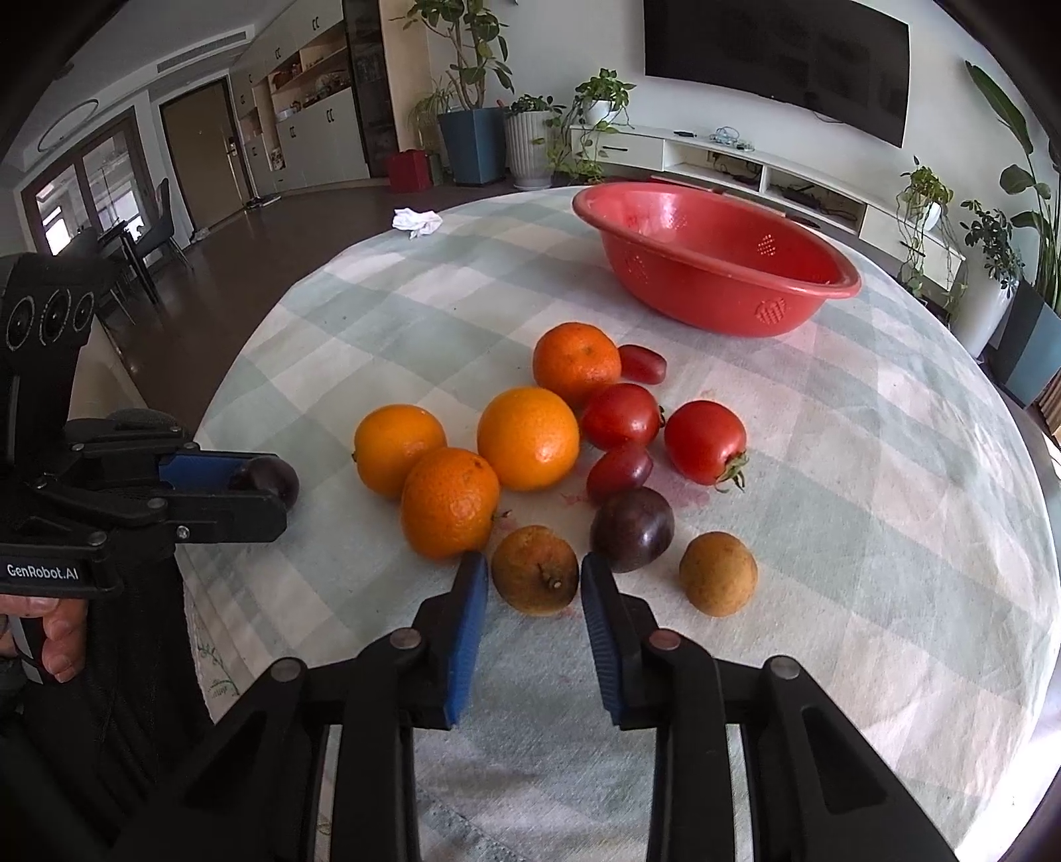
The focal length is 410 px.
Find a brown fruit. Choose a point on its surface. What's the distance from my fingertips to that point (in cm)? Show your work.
Where the fingertips would meet: at (535, 572), depth ≈ 12.9 cm
Brown fruit: at (532, 567), depth ≈ 11.4 cm
Ahead = object depth - fingertip depth = 11.4 - 12.9 = -1.5 cm
Right of the fingertips ≈ -0.1 cm
Down from the fingertips ≈ -0.6 cm
Total distance = √(ahead² + right² + down²) = √((-1.5)² + (-0.1)² + (-0.6)²) = 1.6 cm
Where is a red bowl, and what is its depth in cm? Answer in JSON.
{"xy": [716, 261], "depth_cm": 15.7}
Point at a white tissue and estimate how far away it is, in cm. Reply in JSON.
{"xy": [406, 219], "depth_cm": 32.8}
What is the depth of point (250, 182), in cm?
346.5
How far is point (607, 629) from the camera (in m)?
0.085
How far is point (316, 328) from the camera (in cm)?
25.2
